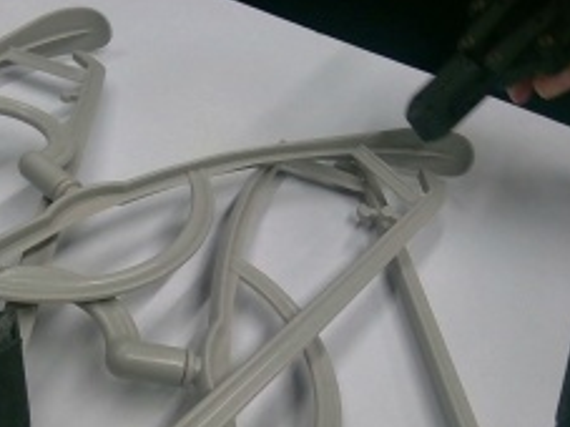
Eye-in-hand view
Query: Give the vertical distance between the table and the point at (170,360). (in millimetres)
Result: Roughly 22 millimetres
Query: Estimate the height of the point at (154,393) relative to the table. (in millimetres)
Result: Roughly 0 millimetres
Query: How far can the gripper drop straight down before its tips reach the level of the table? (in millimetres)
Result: Roughly 80 millimetres
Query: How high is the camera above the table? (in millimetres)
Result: Roughly 161 millimetres
